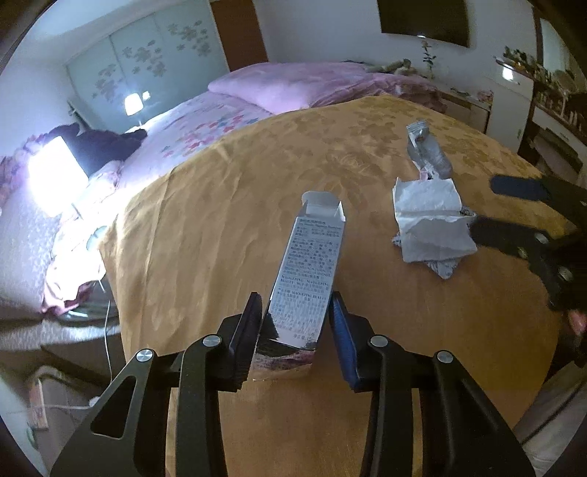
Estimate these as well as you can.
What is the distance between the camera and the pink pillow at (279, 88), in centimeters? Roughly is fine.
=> 68 cm
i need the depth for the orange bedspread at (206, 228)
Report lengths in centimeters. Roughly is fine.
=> 21 cm
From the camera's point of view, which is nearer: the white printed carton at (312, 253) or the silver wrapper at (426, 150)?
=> The white printed carton
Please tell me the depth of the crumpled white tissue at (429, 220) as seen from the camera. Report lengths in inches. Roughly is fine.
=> 6 in
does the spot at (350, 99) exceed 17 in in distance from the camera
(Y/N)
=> Y
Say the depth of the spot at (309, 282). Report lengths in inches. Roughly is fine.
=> 5 in
